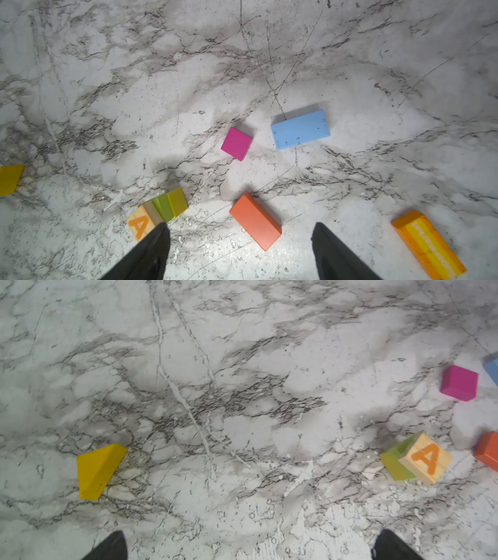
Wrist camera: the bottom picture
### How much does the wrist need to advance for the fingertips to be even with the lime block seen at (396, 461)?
135mm

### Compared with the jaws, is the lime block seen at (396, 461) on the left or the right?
Right

